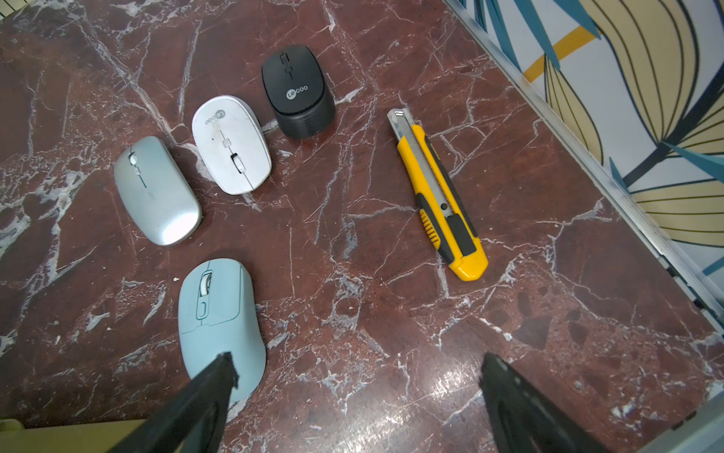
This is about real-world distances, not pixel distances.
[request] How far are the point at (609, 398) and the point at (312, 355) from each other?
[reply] roughly 23.6 cm
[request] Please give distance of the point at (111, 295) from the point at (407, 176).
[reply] roughly 30.6 cm
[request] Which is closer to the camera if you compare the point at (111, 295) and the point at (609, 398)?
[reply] the point at (609, 398)
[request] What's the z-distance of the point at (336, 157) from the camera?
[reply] roughly 25.2 cm
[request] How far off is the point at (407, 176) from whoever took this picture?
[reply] roughly 24.2 cm
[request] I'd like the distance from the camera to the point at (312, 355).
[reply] roughly 22.1 cm
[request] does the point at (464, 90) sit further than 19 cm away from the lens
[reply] yes
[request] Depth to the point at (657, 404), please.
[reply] roughly 19.3 cm
